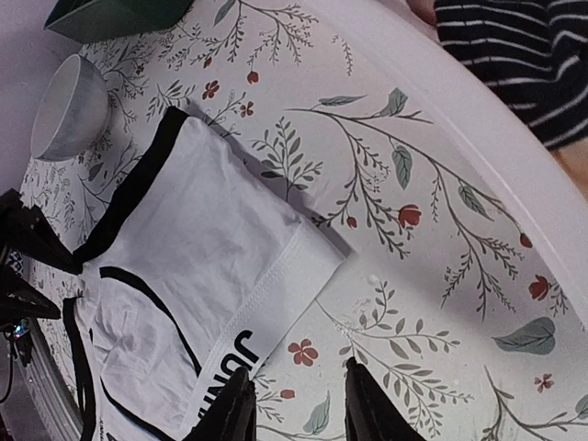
In comparison with the white cloth @ x=231, y=265, is the green divided tray @ x=84, y=20 positioned left or right in the photo?
[A] left
[B] right
Answer: [A]
Give the sideways direction in the photo in which the bowl @ x=72, y=117 must be moved to align with the gripper.
[A] right
[B] left
Answer: [A]
Down or up in the picture: which way must the green divided tray @ x=84, y=20 go to end up at the bowl @ x=72, y=117?
[A] down
[B] up
Answer: [A]
Which way does the white cloth @ x=231, y=265 have to go in the picture to reach the green divided tray @ x=84, y=20? Up or down?
[A] up
[B] down
Answer: [A]
